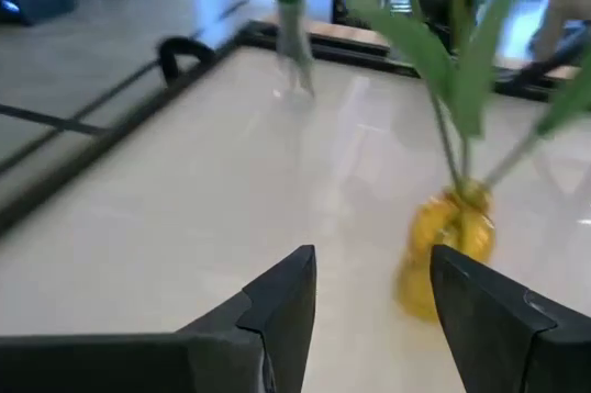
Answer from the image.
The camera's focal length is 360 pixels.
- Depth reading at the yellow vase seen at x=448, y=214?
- Approximately 26.9 cm
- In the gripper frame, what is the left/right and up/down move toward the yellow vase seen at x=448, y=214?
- Right: 7.1 cm, down: 4.6 cm
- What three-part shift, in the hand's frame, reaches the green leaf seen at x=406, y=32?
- Right: 1.3 cm, up: 6.9 cm, forward: 4.3 cm
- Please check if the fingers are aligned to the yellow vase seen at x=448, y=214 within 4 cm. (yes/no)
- No
